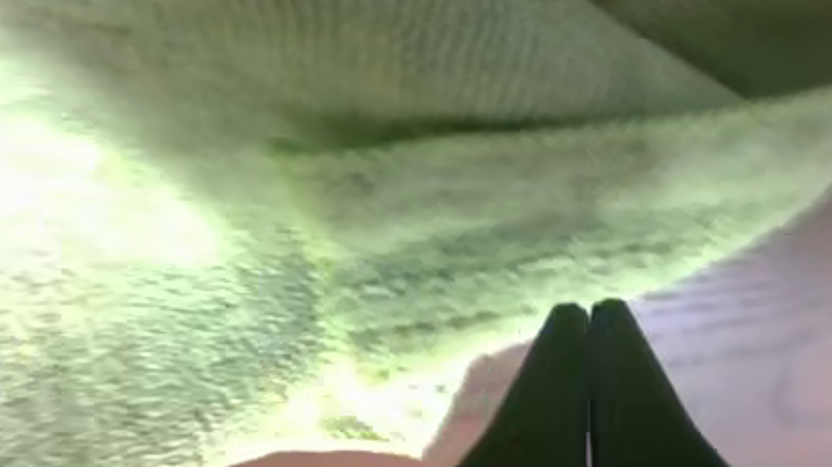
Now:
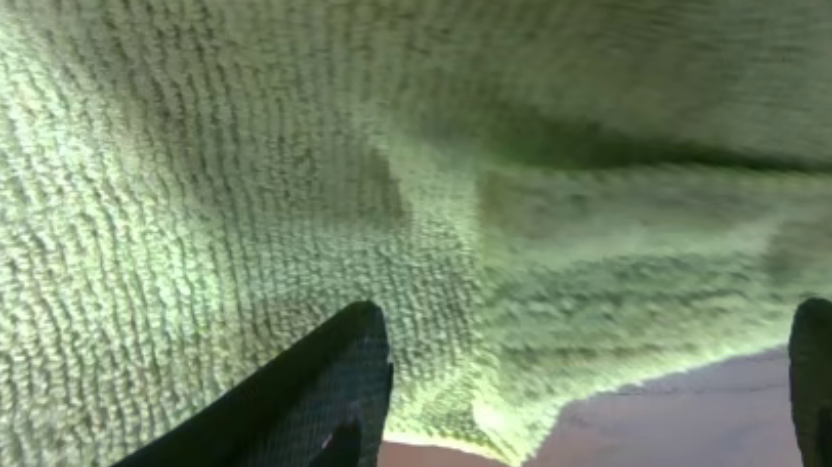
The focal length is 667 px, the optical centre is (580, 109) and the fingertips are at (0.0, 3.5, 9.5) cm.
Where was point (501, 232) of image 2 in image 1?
[312, 222]
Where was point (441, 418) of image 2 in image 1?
[344, 422]
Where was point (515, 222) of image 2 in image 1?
[314, 209]
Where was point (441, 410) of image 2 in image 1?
[339, 413]
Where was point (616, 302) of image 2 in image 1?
[445, 276]
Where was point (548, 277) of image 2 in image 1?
[375, 260]
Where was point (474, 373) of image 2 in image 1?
[332, 364]
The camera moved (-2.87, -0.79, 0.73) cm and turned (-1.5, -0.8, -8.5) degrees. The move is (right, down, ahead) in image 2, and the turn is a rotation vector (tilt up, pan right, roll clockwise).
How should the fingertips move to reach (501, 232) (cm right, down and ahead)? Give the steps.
Same point in image 1: (312, 222)
Lens distortion: small
With the camera's turn undone = (312, 222) rotated by (1.5, 0.8, 8.5) degrees = (311, 164)
Shift in x = 311 - 501 = -190 px
Pixels from centre = 311 - 580 = -269 px
Depth = (focal length * move right - pixels from centre * move ahead) / shift = (667 * (-2.87) - (-269) * 0.73) / (-190) = (-1914.29 - (-196.37)) / (-190) = -1717.92 / (-190) = 9.0 cm
Right of the camera = (x - centre x) * depth / focal length = (501 - 580) * 9.0 / 667 = -1.1 cm
Down from the camera = (y - centre y) * depth / focal length = (232 - 109) * 9.0 / 667 = 1.7 cm
From the fingertips = (right, down, depth) - fingertips = (-1.1, 1.7, 9.0) - (0.0, 3.5, 9.5) = (-1.1, -1.8, -0.5) cm
Between the fingers? no
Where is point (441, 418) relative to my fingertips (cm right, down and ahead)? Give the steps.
Same point in image 1: (344, 422)
Lens distortion: small
With the camera's turn undone = (344, 422) rotated by (1.5, 0.8, 8.5) degrees = (315, 363)
Shift in x = 315 - 441 = -126 px
Pixels from centre = 315 - 580 = -265 px
Depth = (focal length * move right - pixels from centre * move ahead) / shift = (667 * (-2.87) - (-265) * 0.73) / (-126) = (-1914.29 - (-193.45)) / (-126) = -1720.84 / (-126) = 13.7 cm
Right of the camera = (x - centre x) * depth / focal length = (441 - 580) * 13.7 / 667 = -2.9 cm
Down from the camera = (y - centre y) * depth / focal length = (418 - 109) * 13.7 / 667 = 6.3 cm
From the fingertips = (right, down, depth) - fingertips = (-2.9, 6.3, 13.7) - (0.0, 3.5, 9.5) = (-2.9, 2.8, 4.2) cm
Between the fingers? no
